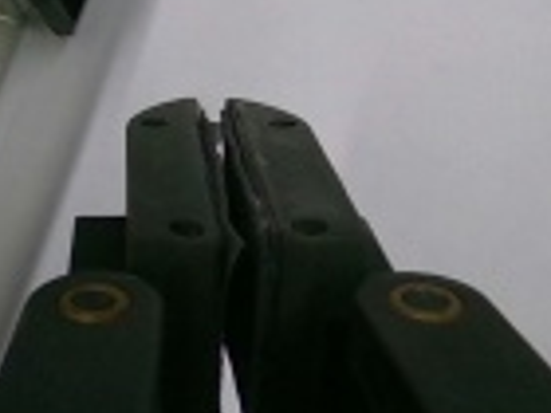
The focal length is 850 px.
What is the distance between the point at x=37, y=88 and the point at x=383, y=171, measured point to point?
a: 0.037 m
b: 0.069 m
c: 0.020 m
b: 0.069 m
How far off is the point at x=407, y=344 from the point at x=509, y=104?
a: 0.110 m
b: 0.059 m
a: 0.110 m
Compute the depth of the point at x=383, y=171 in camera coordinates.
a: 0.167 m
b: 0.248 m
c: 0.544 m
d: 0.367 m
a: 0.167 m
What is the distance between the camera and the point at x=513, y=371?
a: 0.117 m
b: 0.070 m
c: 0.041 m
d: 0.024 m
b: 0.070 m
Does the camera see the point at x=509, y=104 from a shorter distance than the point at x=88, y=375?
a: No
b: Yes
a: No
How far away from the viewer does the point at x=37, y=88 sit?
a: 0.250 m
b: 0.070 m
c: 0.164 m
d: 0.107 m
c: 0.164 m
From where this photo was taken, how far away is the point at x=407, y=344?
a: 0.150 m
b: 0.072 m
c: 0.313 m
b: 0.072 m
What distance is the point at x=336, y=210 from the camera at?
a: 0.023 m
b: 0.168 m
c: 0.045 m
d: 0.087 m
d: 0.087 m
